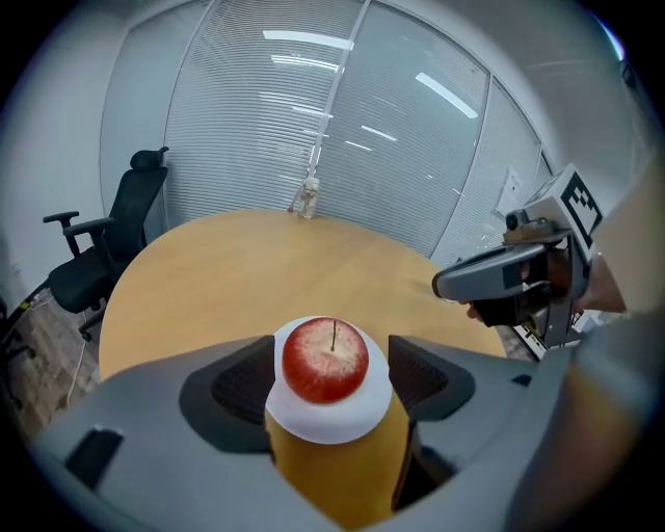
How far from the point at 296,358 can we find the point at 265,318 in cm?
11.6

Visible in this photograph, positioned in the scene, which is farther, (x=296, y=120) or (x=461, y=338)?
(x=296, y=120)

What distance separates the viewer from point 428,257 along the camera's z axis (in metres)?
1.210

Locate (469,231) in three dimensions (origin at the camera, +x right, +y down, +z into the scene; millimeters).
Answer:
(1203, -296, 1116)

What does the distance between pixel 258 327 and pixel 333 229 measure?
0.538 metres

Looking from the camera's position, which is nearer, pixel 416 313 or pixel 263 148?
pixel 416 313

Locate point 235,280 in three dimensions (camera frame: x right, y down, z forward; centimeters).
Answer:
(-17.0, 2.7, 24.8)

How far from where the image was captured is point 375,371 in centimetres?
16.8

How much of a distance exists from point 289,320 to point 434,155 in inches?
49.54

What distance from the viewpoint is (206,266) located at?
25.1 cm

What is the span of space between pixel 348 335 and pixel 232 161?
3.666 feet

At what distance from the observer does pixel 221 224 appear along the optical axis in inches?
16.58

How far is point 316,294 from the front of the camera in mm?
277

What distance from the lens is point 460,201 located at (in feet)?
3.221

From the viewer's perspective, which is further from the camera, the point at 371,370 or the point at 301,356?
the point at 371,370

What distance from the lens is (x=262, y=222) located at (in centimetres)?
51.7

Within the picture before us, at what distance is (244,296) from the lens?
0.224 metres

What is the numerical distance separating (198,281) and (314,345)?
0.236 metres

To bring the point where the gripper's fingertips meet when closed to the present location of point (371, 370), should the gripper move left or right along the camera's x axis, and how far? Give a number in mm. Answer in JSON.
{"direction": "right", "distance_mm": 40}

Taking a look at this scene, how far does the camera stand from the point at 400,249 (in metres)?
0.668

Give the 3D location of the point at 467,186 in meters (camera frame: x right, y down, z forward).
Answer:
(1.043, -0.608, 0.925)

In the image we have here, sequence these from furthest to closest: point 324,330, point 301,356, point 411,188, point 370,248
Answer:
point 411,188
point 370,248
point 324,330
point 301,356

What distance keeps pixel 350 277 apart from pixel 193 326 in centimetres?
30.1

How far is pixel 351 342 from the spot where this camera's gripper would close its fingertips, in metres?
0.020

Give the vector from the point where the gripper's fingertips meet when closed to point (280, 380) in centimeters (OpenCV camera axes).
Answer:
(-6.1, 6.3, 2.2)

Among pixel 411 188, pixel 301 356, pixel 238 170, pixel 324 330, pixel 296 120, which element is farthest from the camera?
pixel 411 188

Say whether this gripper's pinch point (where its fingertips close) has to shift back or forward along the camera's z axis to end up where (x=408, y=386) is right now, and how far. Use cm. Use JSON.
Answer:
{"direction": "back", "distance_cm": 4.7}
